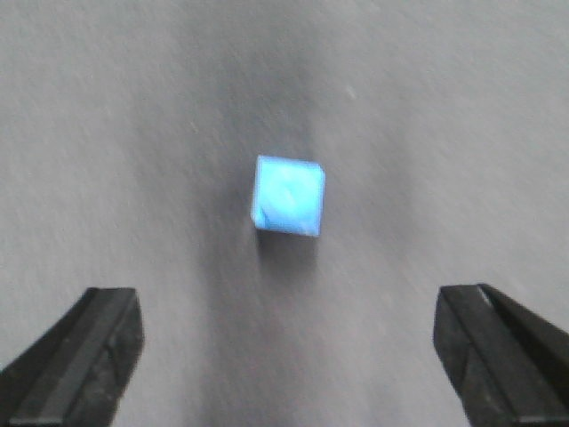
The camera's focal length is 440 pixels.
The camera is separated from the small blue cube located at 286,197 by 0.249 m.
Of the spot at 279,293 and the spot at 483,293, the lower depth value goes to the spot at 483,293.
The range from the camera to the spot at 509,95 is 0.289 m.
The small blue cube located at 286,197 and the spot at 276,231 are 0.031 m apart.
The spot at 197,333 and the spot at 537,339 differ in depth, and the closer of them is the spot at 537,339.
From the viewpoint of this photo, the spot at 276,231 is 0.270 m away.
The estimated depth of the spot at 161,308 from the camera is 0.269 m.
